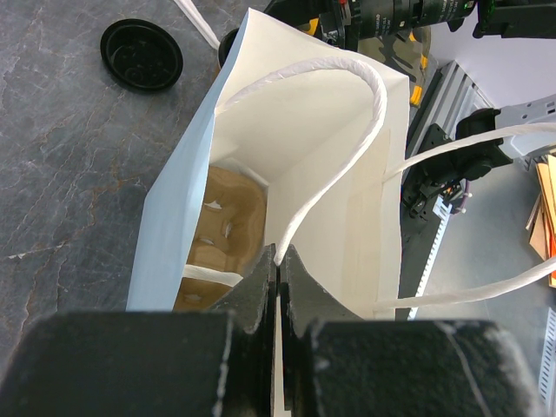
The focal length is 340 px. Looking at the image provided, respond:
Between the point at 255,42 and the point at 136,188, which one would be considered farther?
the point at 136,188

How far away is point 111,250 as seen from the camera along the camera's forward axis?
0.355m

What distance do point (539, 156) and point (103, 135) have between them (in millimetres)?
916

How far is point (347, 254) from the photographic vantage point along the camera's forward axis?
0.758 feet

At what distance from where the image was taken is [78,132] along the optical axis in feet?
1.195

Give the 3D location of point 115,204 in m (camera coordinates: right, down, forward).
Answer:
(-0.181, -0.006, 0.366)

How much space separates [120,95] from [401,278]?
0.469 meters

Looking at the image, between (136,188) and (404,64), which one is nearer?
(136,188)

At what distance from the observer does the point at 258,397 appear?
0.208 feet

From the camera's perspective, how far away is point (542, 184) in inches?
30.06

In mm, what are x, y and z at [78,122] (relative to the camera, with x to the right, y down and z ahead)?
(-222, -94, 366)

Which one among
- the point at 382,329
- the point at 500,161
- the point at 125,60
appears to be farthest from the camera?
the point at 500,161

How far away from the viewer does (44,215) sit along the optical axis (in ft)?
1.095

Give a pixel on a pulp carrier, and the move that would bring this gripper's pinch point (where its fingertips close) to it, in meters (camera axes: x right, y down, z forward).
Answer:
[228, 237], offset (-0.063, 0.014, 0.253)

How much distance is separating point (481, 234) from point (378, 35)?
19.78 inches

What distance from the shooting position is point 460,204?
25.33 inches

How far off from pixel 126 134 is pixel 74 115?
54mm

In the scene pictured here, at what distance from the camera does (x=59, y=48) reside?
0.373m
